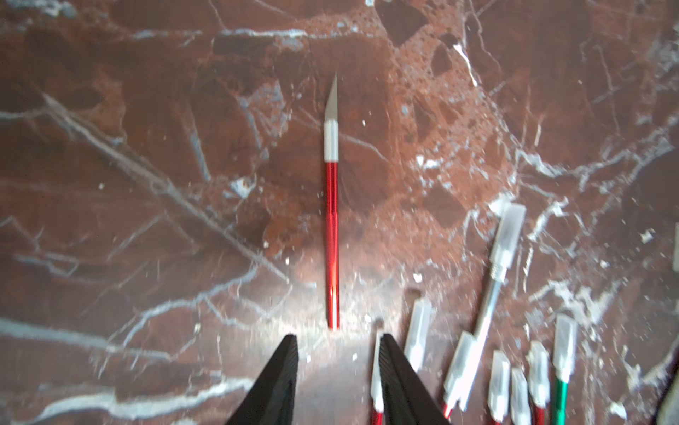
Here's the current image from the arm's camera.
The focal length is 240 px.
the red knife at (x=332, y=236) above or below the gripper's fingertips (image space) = Above.
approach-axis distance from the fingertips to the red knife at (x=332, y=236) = 6 cm.
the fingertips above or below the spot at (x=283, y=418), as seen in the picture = Above.
